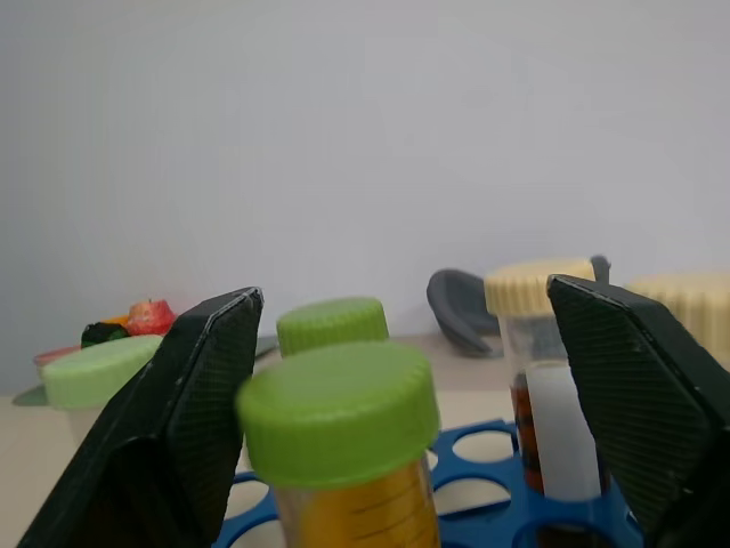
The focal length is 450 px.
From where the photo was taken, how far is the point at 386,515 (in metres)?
0.078

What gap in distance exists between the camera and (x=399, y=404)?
2.73 inches

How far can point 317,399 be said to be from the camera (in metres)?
0.069

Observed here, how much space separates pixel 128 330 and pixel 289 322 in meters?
0.639

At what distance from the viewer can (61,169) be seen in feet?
2.598

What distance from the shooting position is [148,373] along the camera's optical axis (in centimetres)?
6.3

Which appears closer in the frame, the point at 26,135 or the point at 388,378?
the point at 388,378

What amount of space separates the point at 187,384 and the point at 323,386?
0.021 meters

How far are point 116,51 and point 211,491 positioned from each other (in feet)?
2.865

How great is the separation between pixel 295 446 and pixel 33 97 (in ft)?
3.212

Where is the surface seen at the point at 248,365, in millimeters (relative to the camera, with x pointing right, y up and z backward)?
(-21, -18, -88)

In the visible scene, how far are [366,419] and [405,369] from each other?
0.037ft

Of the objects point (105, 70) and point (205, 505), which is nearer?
point (205, 505)

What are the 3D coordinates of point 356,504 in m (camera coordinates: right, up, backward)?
(0.000, -0.039, -0.076)

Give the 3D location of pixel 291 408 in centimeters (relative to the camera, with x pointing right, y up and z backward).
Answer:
(-1.0, -2.0, -6.7)

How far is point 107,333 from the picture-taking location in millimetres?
641

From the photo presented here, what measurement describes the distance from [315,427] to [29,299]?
0.995m

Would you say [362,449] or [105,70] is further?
[105,70]

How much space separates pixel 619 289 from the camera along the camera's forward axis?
8.2cm

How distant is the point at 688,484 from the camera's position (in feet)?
0.196

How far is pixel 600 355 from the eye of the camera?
77 mm
